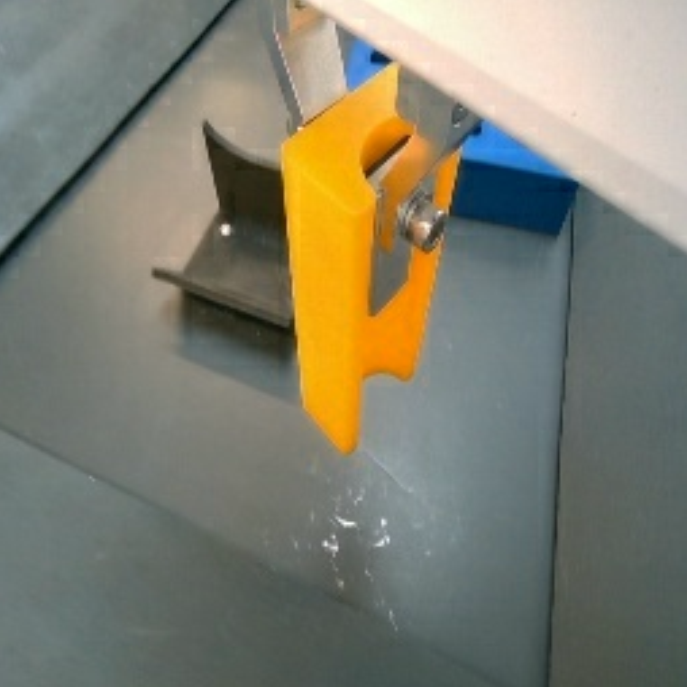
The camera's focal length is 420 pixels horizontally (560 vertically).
what is distance between the point at (14, 123) and the point at (304, 279)
A) 43.8 cm
B) 26.9 cm
-> A) 43.8 cm
What depth would a depth sensor at the camera report for the point at (555, 263)?
A) 38.8 cm
B) 83.4 cm
-> A) 38.8 cm
Tell which is farther away: the point at (485, 390) or the point at (304, 279).
A) the point at (485, 390)
B) the point at (304, 279)
-> A) the point at (485, 390)
Guess how far the point at (196, 201) is from the lens.
A) 128.1 cm
B) 73.9 cm
C) 42.7 cm
D) 221.9 cm
-> C) 42.7 cm
